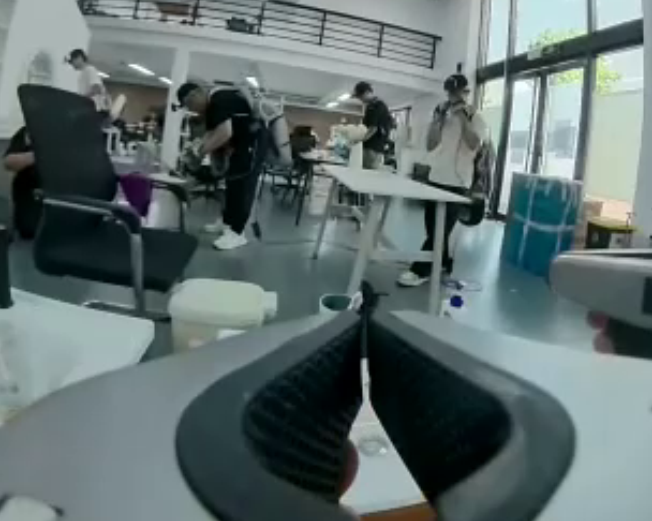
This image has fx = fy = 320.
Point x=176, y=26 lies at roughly 450cm from the camera.
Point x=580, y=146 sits 307cm from the camera.
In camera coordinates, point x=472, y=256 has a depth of 307cm.
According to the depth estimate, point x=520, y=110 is 398cm from the camera.
